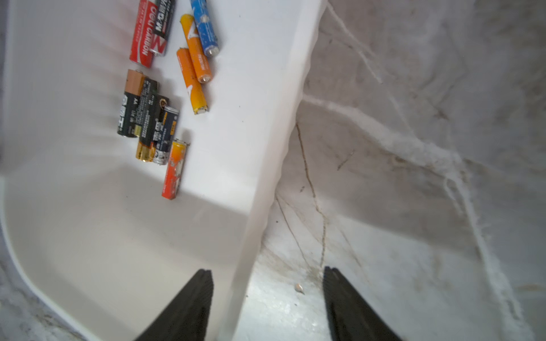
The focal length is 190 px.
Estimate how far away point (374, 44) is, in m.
0.110
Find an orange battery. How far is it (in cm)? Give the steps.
Pixel: (196, 94)
Edges: (182, 48), (202, 112)
Apparent size = sqrt((202 - 182)**2 + (112 - 48)**2) = 67 px
True size ~ 4.5 cm
Distance = focal length * true size / apparent size = 190 * 4.5 / 67 = 12.8 cm
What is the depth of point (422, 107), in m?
0.105
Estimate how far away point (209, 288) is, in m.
0.092
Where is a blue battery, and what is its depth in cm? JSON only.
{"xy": [209, 41], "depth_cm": 13.0}
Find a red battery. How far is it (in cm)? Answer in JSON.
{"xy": [141, 56], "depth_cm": 14.4}
